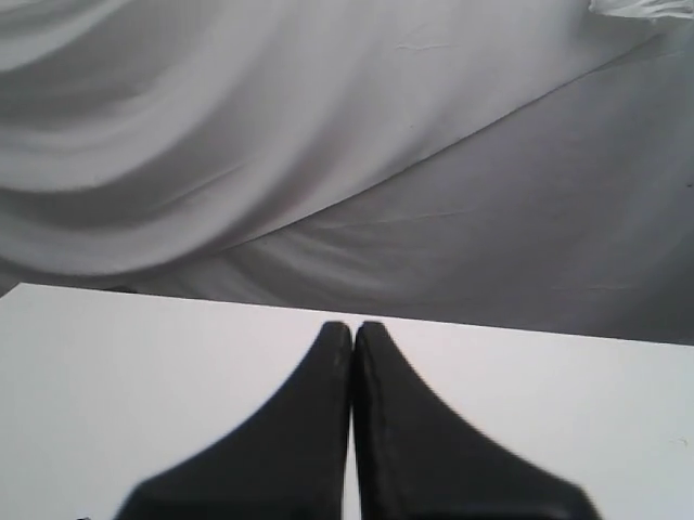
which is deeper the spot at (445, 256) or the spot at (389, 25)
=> the spot at (445, 256)
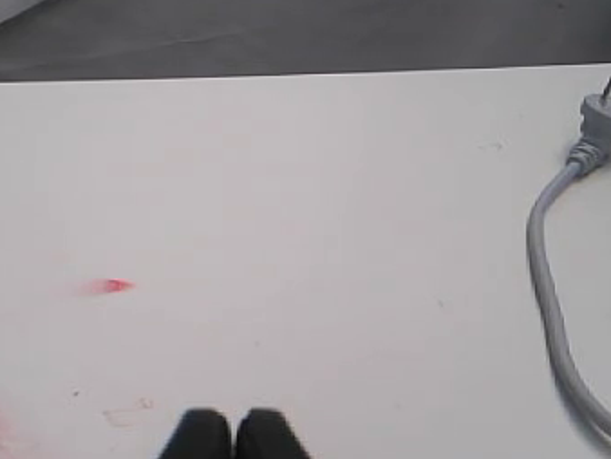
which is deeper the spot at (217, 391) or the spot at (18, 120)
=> the spot at (18, 120)
